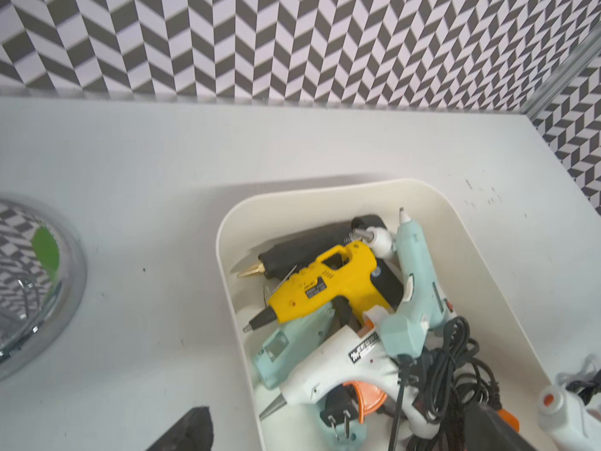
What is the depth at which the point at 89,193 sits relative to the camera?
304 mm

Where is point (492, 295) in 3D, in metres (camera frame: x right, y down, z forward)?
(0.197, 0.067, 0.277)

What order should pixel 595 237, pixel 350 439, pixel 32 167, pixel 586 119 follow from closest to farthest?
pixel 350 439 → pixel 32 167 → pixel 595 237 → pixel 586 119

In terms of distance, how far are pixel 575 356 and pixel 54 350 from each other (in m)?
0.585

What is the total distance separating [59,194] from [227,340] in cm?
21.1

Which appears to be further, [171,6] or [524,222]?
[524,222]

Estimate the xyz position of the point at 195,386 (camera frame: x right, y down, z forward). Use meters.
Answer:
(-0.087, 0.127, 0.238)

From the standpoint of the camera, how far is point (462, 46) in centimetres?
49.4

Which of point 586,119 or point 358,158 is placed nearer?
point 358,158

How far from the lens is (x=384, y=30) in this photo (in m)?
0.431

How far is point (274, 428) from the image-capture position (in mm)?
235

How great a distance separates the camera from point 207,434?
0.293ft

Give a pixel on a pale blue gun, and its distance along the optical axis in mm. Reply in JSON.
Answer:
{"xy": [416, 285], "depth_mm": 248}

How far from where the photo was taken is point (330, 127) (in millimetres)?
453

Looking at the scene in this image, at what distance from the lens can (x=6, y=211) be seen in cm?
25.8

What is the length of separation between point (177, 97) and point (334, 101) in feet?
0.807

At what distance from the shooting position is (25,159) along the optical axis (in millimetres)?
306

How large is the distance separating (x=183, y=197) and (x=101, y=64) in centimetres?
17.7

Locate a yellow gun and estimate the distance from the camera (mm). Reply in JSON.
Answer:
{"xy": [316, 281], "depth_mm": 248}
